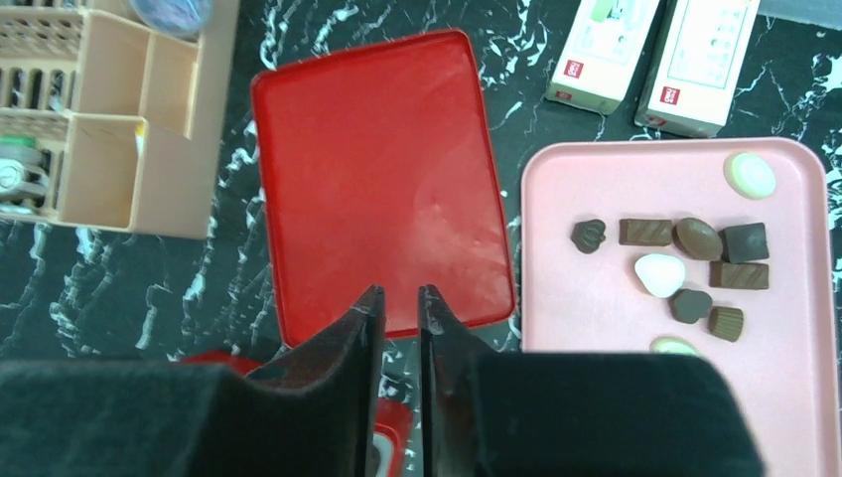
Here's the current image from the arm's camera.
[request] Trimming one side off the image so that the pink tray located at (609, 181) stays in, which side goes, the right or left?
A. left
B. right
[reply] A.
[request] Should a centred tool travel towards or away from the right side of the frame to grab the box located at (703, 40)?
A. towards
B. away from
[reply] A.
